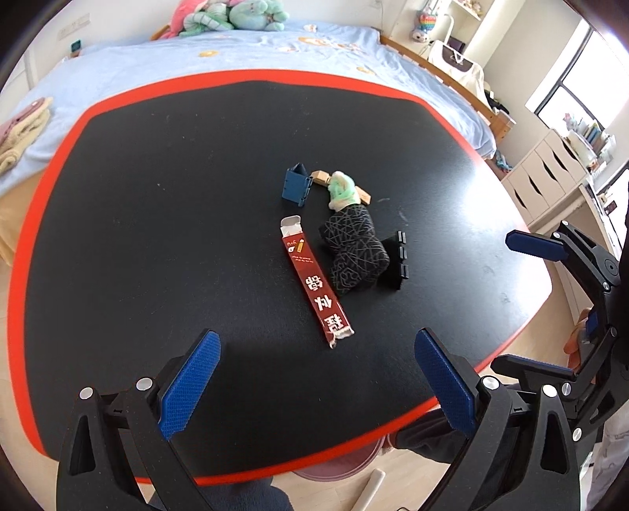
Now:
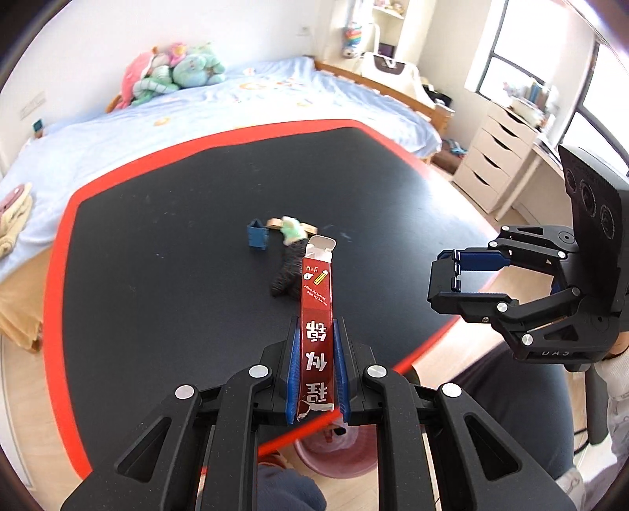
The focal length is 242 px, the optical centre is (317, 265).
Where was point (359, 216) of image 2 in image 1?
[419, 198]
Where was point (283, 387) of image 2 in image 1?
on the gripper
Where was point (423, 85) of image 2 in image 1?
[485, 91]
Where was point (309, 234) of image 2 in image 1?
[361, 202]
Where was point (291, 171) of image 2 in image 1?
[346, 126]
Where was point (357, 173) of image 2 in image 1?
[419, 150]
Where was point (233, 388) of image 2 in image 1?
on the gripper
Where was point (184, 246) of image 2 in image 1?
[196, 179]
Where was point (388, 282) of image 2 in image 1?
[440, 287]
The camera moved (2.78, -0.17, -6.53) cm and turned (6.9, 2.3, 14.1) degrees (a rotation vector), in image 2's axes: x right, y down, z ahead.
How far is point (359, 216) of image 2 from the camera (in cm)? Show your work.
Same point in image 1: (419, 198)
Lens distortion: too large to triangulate
Depth ≈ 32.6 cm
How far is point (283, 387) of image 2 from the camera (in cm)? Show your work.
Same point in image 1: it moves with the camera, so can't triangulate
Depth ≈ 7.3 cm
